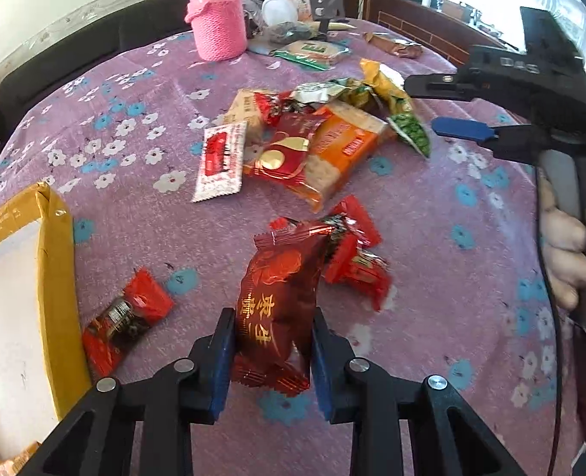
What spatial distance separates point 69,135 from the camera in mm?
199

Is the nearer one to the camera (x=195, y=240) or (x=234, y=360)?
(x=234, y=360)

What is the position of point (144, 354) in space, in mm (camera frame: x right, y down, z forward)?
(-81, 65, 120)

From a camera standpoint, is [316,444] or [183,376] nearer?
[183,376]

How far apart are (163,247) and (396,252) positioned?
0.490 ft

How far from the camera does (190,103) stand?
0.773 ft

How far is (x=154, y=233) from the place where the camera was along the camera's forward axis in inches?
6.37

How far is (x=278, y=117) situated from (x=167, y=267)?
149mm

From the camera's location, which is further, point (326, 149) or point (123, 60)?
point (123, 60)

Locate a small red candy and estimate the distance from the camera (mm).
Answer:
[125, 313], 119 mm

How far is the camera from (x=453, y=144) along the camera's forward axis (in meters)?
0.227

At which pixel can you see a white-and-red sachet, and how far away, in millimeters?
[221, 160], 177 millimeters

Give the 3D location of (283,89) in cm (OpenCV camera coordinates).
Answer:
(-0.8, -16.2, 25.8)

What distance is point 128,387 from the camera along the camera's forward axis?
0.060 m

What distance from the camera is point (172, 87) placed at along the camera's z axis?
249 millimetres

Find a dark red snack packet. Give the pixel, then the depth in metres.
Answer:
[279, 304], 0.092 metres

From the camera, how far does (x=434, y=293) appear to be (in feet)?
0.480

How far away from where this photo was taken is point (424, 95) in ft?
0.471

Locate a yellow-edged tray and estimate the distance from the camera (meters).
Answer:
(50, 266), 0.107 meters

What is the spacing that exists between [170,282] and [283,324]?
88 mm

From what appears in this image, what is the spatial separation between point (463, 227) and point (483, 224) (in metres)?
0.026

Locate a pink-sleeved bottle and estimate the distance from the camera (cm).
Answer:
(217,21), 26.1 cm
